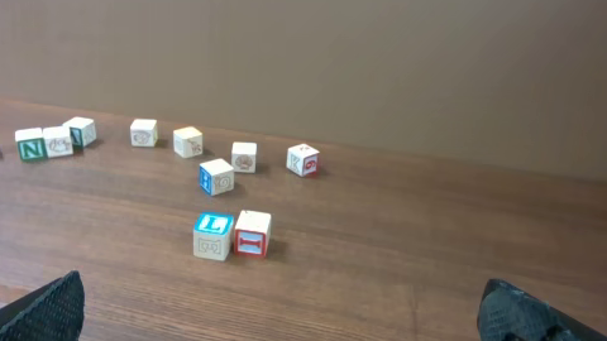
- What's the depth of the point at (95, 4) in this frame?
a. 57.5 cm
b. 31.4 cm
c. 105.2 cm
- a
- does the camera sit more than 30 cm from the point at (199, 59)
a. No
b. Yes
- b
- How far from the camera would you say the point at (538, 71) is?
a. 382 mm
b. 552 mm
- b
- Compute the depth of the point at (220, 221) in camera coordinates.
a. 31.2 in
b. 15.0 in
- b
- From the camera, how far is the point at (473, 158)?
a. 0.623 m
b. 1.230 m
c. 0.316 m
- a
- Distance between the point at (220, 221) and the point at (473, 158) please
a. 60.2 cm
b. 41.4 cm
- b
